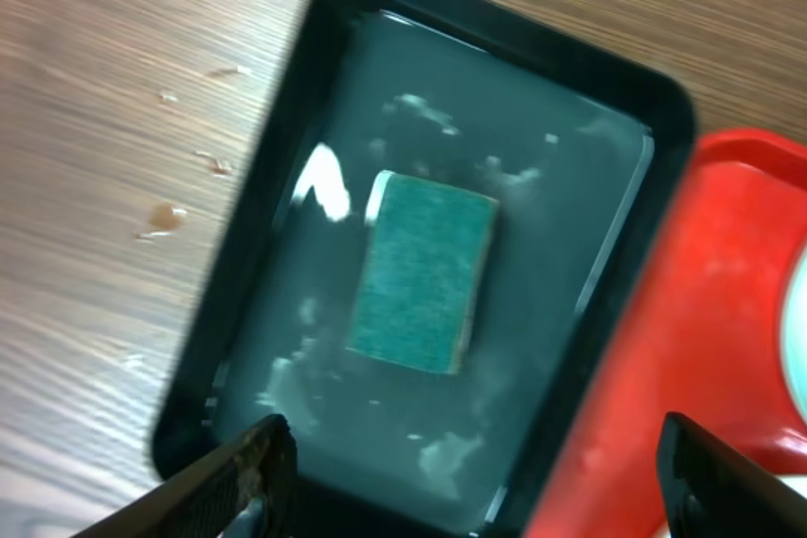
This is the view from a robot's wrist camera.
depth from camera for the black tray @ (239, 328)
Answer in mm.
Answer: 262 millimetres
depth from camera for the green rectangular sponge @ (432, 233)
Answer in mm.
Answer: 232 millimetres
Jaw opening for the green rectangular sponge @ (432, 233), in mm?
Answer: 55 millimetres
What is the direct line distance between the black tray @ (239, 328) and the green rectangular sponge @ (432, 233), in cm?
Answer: 12.2 centimetres
